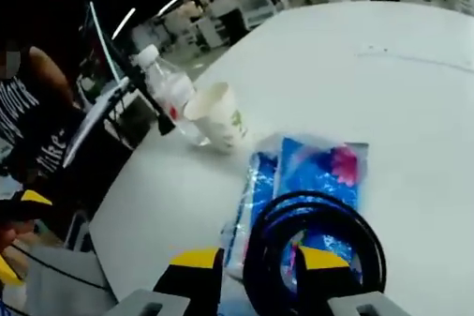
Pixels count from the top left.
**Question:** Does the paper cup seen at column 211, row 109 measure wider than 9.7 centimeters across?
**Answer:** No

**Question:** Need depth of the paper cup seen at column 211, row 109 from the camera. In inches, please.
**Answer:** Approx. 8.6 inches

